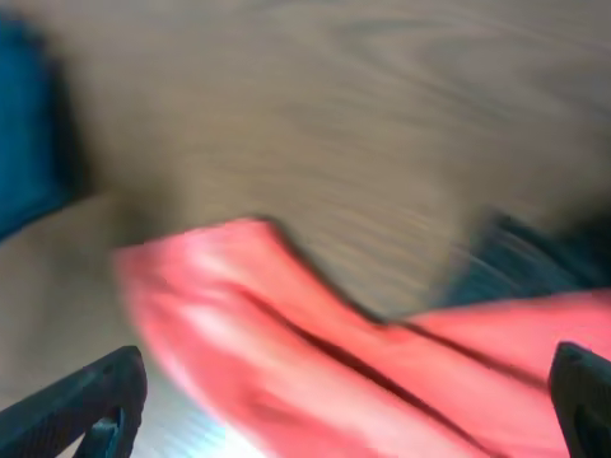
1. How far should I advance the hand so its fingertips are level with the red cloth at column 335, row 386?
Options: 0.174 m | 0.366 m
0.174 m
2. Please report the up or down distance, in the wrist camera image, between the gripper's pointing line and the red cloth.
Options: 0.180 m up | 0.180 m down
0.180 m down
